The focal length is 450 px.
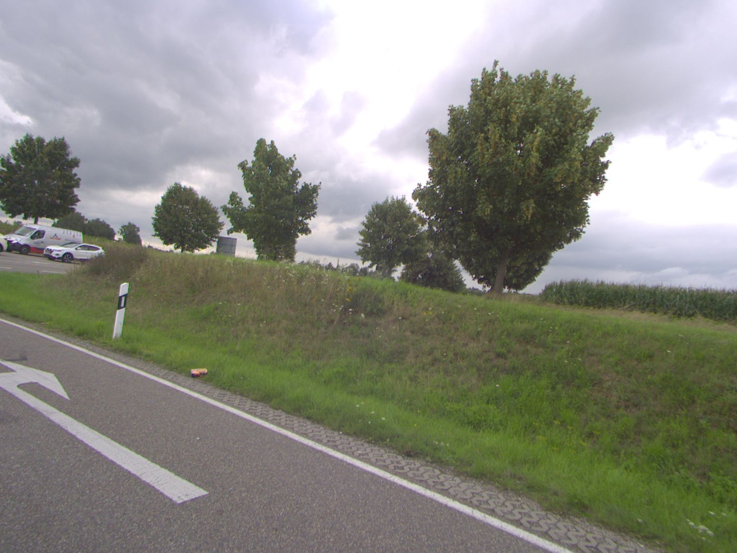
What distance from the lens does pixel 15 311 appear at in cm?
938

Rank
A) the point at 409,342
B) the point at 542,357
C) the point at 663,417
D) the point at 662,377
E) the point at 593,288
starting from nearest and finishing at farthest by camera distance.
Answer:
the point at 663,417 → the point at 662,377 → the point at 542,357 → the point at 409,342 → the point at 593,288

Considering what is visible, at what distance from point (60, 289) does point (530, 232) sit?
57.9ft

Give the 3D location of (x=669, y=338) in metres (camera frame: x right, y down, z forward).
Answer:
(4.43, 0.87, 6.71)

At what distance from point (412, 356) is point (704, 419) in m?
4.11

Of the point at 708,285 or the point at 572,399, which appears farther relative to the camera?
the point at 708,285

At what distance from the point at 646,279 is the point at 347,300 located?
23.0m

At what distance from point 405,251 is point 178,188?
35650mm

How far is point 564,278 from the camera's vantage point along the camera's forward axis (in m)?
28.8

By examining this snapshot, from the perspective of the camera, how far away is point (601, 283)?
92.3 feet

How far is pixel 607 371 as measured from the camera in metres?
6.37

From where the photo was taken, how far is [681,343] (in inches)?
257

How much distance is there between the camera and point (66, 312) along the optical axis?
10.9 m

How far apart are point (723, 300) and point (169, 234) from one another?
57.1m

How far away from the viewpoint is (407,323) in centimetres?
881

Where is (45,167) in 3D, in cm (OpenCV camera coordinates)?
(-3153, -1020, 4436)

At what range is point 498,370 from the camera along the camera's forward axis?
697cm

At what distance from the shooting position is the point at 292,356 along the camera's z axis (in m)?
8.47

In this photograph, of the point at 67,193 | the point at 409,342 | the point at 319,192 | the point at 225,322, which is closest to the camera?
the point at 409,342

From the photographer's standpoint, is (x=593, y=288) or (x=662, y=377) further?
(x=593, y=288)

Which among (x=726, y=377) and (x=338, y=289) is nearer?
(x=726, y=377)

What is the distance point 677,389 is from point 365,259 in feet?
128

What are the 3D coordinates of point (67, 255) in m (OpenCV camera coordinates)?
(-22.34, -1.50, 33.52)
